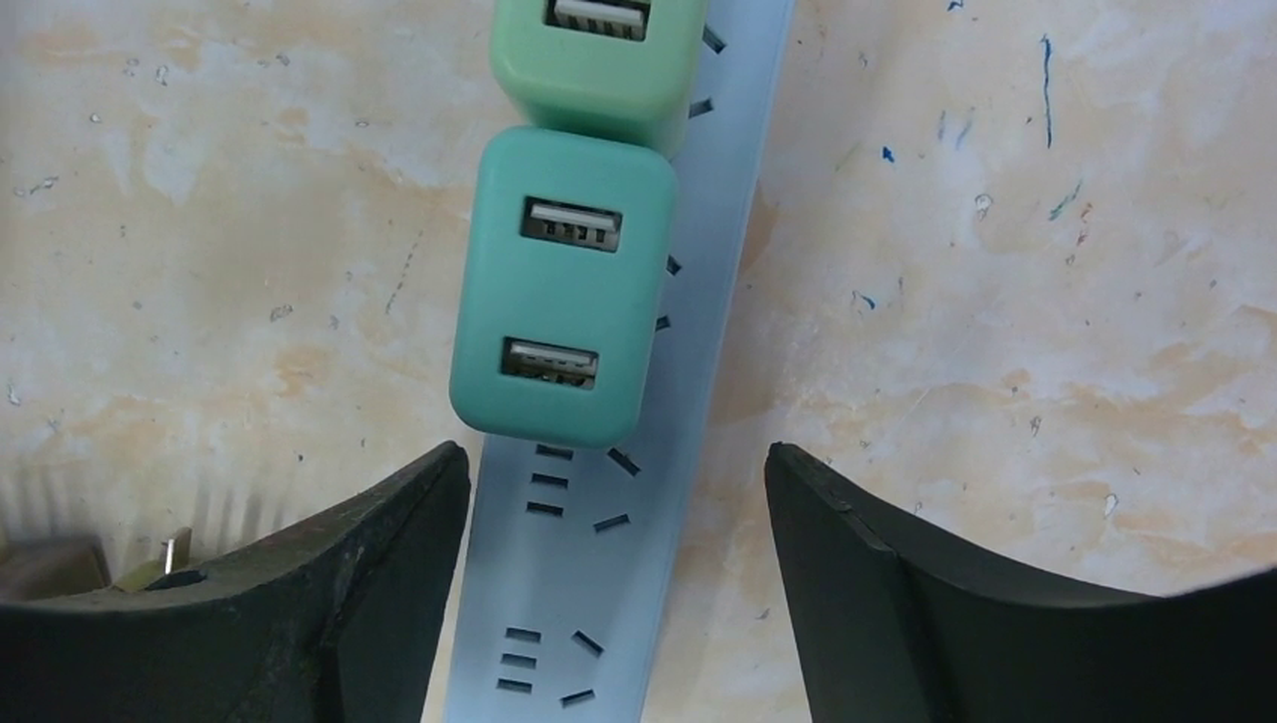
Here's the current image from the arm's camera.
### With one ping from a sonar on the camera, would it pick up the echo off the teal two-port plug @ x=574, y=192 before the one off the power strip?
yes

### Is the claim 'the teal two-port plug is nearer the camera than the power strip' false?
no

